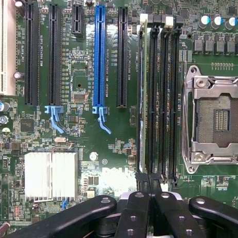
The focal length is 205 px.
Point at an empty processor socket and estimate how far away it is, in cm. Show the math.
Location: (221, 116)
Edges: (220, 164), (223, 77)
Size in pixels = sqrt((223 - 220)^2 + (164 - 77)^2) = 87 px
Real size: about 8.3 cm
Distance = focal length * real size / size in pixels = 205 * 8.3 / 87 = 19.6 cm
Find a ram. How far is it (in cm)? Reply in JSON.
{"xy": [143, 98], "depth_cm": 18.8}
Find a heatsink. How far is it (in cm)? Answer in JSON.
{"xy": [50, 176], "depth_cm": 18.1}
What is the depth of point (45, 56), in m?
0.187
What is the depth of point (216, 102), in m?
0.193
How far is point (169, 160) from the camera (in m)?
0.194
